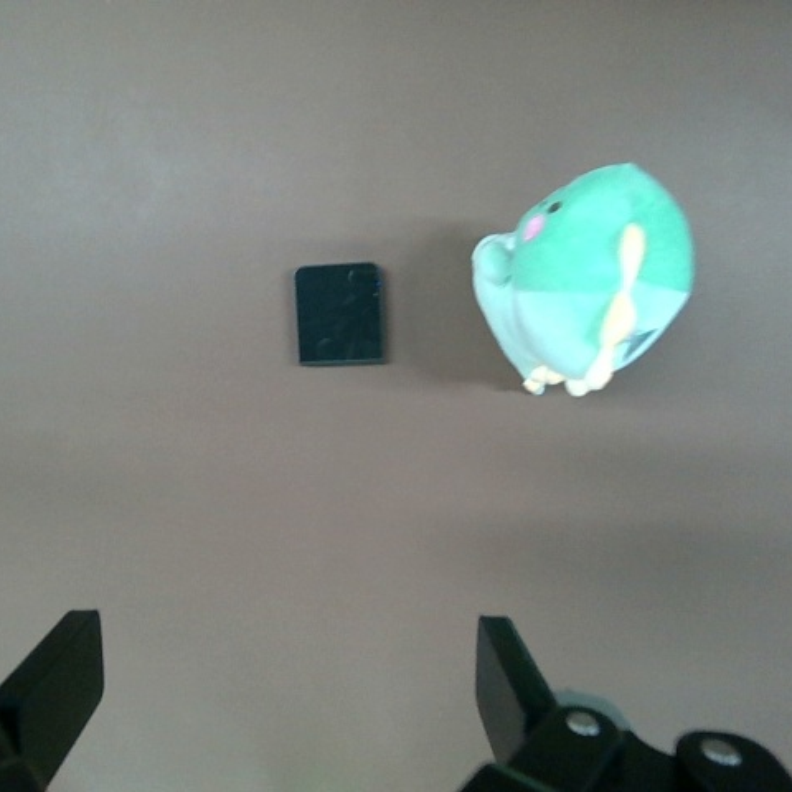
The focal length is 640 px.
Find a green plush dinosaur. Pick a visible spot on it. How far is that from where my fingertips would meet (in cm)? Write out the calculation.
Where the fingertips would meet: at (295, 631), depth ≈ 16.4 cm
Green plush dinosaur: at (581, 287), depth ≈ 36.2 cm
Forward = object depth − fingertip depth = 36.2 − 16.4 = 19.8 cm
Right of the fingertips ≈ 15.0 cm
Down from the fingertips ≈ -12.3 cm
Total distance = √(forward² + right² + down²) = √(19.8² + 15.0² + (-12.3)²) = 27.7 cm
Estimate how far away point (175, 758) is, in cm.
64.1
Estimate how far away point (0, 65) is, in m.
0.535
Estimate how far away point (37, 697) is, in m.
0.117
